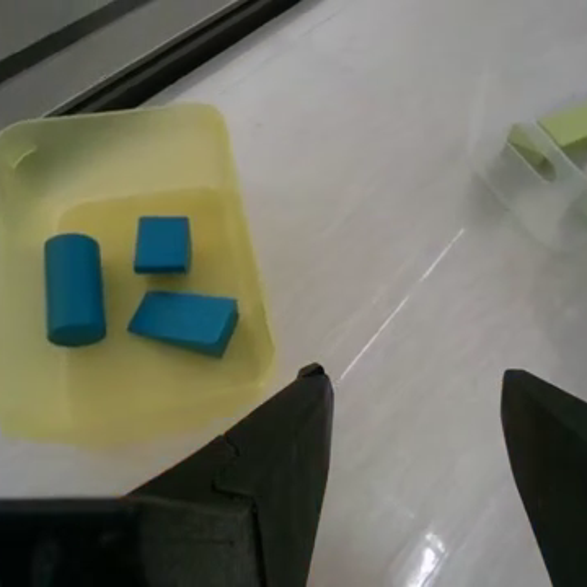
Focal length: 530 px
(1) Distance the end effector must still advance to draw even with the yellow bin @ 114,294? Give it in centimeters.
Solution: 21.3 centimeters
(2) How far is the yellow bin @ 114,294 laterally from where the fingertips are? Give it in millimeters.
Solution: 172 millimeters left
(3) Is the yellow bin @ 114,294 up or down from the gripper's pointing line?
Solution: down
